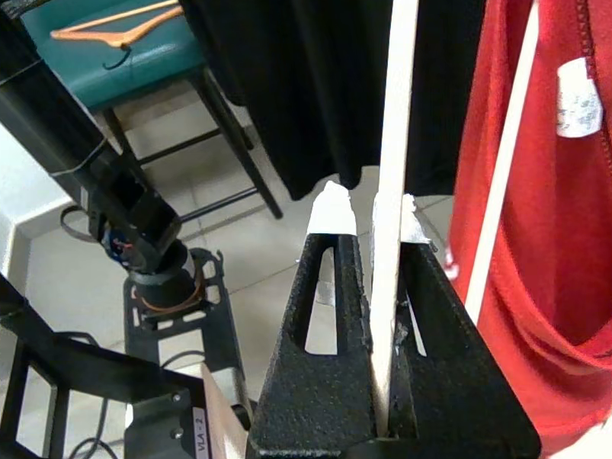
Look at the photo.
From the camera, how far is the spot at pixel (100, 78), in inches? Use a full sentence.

Measured from the camera, the spot at pixel (100, 78) is 41.4 in away.

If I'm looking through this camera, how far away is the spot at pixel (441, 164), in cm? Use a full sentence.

The spot at pixel (441, 164) lies at roughly 67.6 cm from the camera.

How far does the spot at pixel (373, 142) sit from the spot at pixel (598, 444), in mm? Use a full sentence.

Measured in 3D, the distance from the spot at pixel (598, 444) to the spot at pixel (373, 142) is 473 mm.

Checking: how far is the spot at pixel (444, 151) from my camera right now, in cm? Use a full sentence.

The spot at pixel (444, 151) is at a depth of 65.6 cm.

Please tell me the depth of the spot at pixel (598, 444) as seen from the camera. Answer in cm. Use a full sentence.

The estimated depth of the spot at pixel (598, 444) from the camera is 57.1 cm.

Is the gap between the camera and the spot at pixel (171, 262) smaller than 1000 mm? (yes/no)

Yes.

